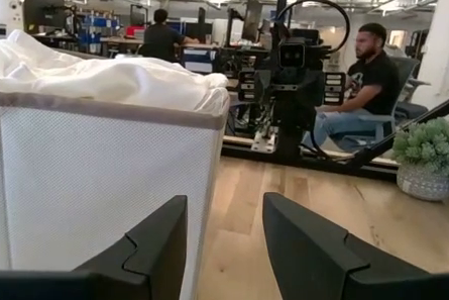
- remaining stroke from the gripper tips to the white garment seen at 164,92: 0.204 meters
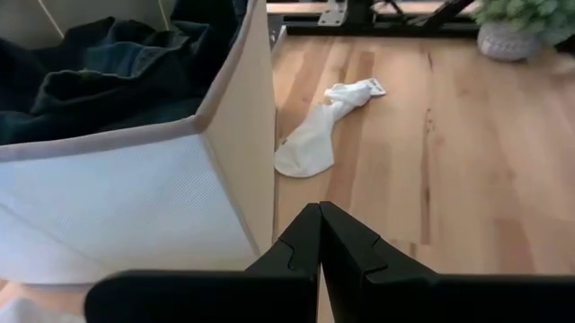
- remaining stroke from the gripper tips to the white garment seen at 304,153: 0.299 meters
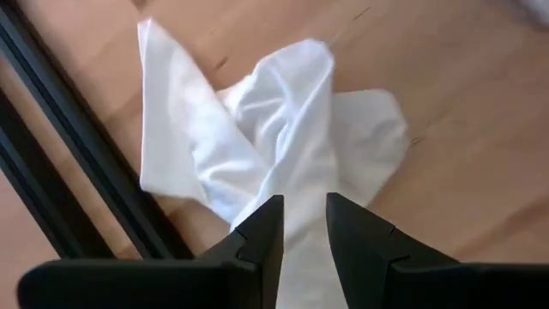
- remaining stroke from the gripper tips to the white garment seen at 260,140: 0.066 meters
